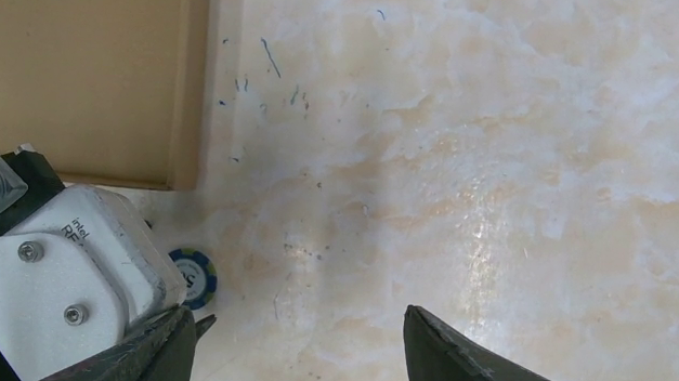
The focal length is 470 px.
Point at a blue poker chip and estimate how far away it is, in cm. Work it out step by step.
Position in the image: (194, 264)
Opposite edges: (188, 249), (205, 305)
Apparent span = √((205 - 188)² + (305 - 249)²) = 59 px
Actual span ≈ 3.7 cm
Depth = focal length · actual span / apparent span = 470 · 3.7 / 59 = 29.5 cm
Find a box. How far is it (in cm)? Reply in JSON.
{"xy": [60, 69], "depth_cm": 29.0}
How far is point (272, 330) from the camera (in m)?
0.295
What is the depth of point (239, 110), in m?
0.278
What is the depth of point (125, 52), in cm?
28.3
